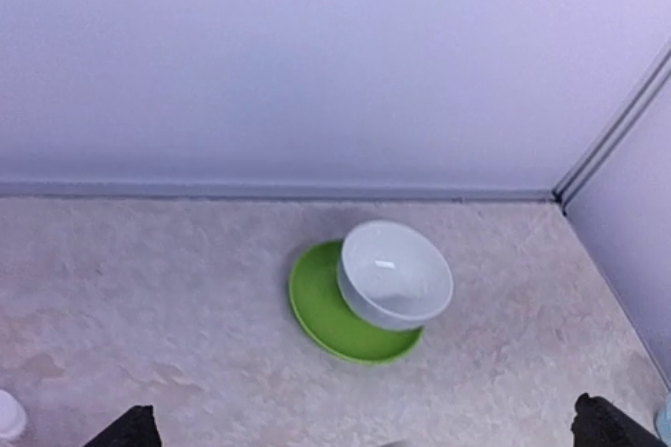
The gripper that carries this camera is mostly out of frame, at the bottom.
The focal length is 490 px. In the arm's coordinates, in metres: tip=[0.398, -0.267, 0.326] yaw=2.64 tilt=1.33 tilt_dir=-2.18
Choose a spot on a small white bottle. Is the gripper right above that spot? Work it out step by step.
Small white bottle: pixel (3, 414)
Going straight down, the gripper lands: below the picture
Error right in the picture ≈ -0.164 m
Error up in the picture ≈ 0.050 m
Picture right, in the arm's axes = (cos(yaw), sin(yaw)) = (cos(2.64), sin(2.64)) = (-0.877, 0.481)
Picture up, in the arm's axes = (-sin(yaw), cos(yaw)) = (-0.481, -0.877)
Move = error right * picture right + error up * picture up = -0.164 * (-0.877, 0.481) + 0.050 * (-0.481, -0.877) = (0.120, -0.123) m
Goal = tip + move = (0.398, -0.267) + (0.120, -0.123) = (0.518, -0.390) m
Distance to move = sqrt(0.120^2 + (-0.123)^2) = 0.172 m
Lined up (within 0.02 m)? 0.172 >= 0.02, so no
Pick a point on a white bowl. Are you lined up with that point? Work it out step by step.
White bowl: pixel (394, 276)
Going straight down, the gripper lands: below the picture
Error right in the picture ≈ 0.147 m
Error up in the picture ≈ 0.291 m
Picture right, in the arm's axes = (cos(yaw), sin(yaw)) = (cos(2.64), sin(2.64)) = (-0.877, 0.481)
Picture up, in the arm's axes = (-sin(yaw), cos(yaw)) = (-0.481, -0.877)
Move = error right * picture right + error up * picture up = 0.147 * (-0.877, 0.481) + 0.291 * (-0.481, -0.877) = (-0.269, -0.184) m
Goal = tip + move = (0.398, -0.267) + (-0.269, -0.184) = (0.129, -0.451) m
Distance to move = sqrt((-0.269)^2 + (-0.184)^2) = 0.326 m
Lined up (within 0.02 m)? 0.326 >= 0.02, so no
